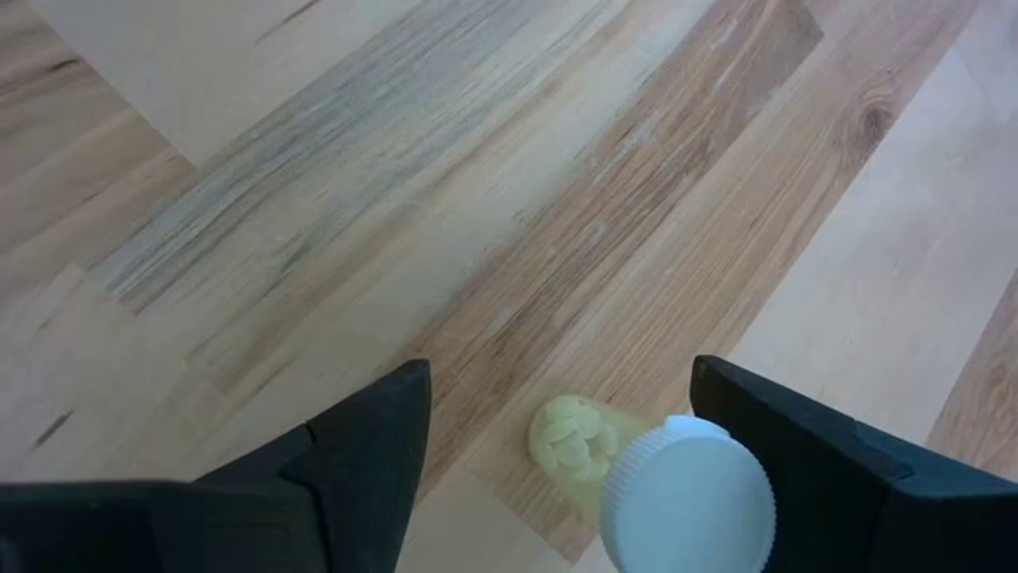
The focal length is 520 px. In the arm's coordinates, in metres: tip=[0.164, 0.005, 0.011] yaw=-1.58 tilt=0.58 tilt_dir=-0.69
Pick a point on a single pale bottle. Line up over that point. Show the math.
Single pale bottle: pixel (684, 502)
Where the gripper would land: (519, 374)
Gap right in the picture ≈ -0.002 m
Gap up in the picture ≈ -0.013 m
Picture right, in the arm's axes = (cos(yaw), sin(yaw)) = (cos(-1.58), sin(-1.58)) = (-0.009, -1.000)
Picture up, in the arm's axes = (-sin(yaw), cos(yaw)) = (1.000, -0.009)
Move = gap right × picture right + gap up × picture up = -0.002 × (-0.009, -1.000) + (-0.013) × (1.000, -0.009) = (-0.013, 0.002) m
New position = tip + move = (0.164, 0.005) + (-0.013, 0.002) = (0.151, 0.007) m
Distance to move = √((-0.013)² + 0.002²) = 0.013 m
Lined up before the move (within 0.02 m)? 0.013 < 0.02, so yes
